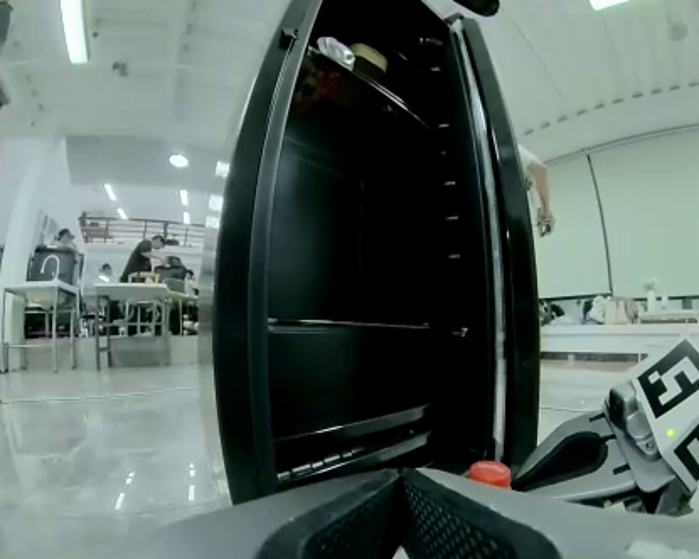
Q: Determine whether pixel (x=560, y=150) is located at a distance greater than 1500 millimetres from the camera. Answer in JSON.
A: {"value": true}
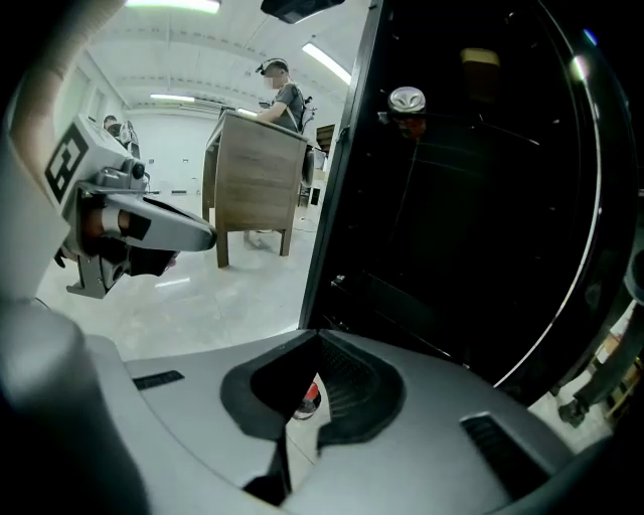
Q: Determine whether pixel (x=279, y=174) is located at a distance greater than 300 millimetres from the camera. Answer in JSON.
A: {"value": true}
